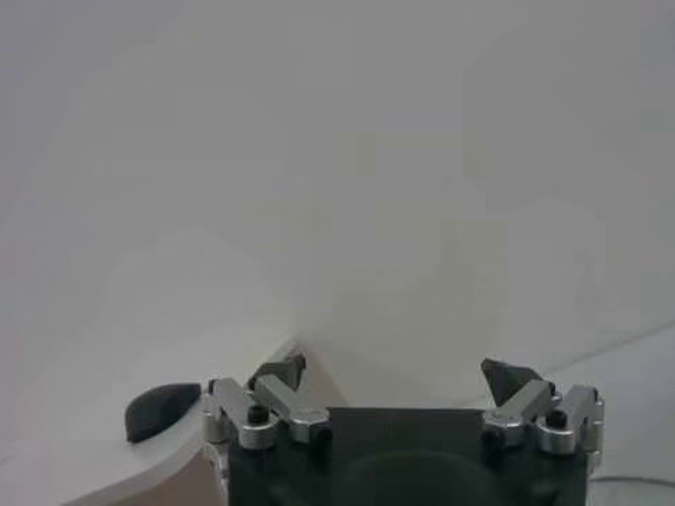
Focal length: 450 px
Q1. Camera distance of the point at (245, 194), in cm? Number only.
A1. 67.8

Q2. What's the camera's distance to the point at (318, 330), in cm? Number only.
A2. 69.8

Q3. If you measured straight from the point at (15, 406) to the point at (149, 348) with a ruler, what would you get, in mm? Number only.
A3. 294

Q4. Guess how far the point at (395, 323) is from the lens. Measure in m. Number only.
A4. 0.670

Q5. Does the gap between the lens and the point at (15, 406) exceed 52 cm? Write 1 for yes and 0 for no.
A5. 1

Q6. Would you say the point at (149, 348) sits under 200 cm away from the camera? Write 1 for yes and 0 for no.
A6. 1

